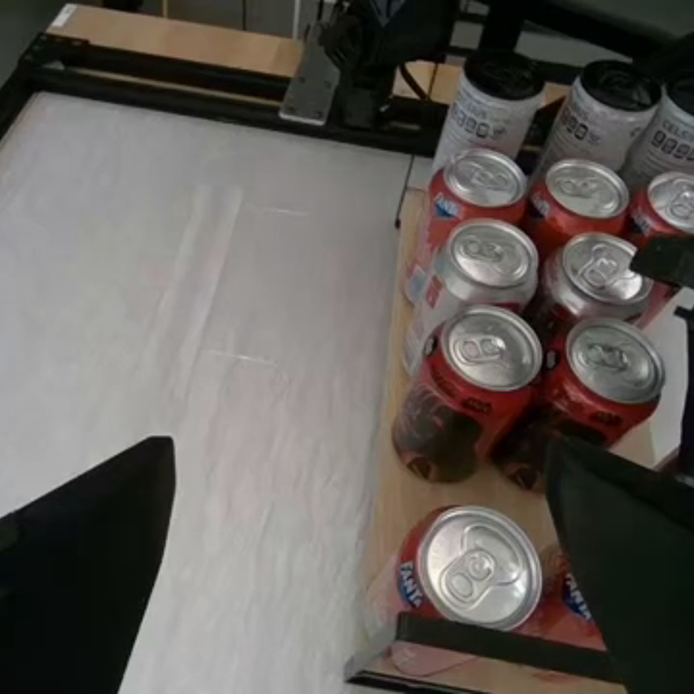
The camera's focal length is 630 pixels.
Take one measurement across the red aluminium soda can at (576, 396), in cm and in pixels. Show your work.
Actual size ~ 12.2 cm
Edges: (495, 460), (647, 341)
Size in pixels = sqrt((647 - 495)**2 + (460 - 341)**2) = 193 px
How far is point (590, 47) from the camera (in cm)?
82.3
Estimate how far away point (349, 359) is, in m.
0.528
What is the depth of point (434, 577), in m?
0.269
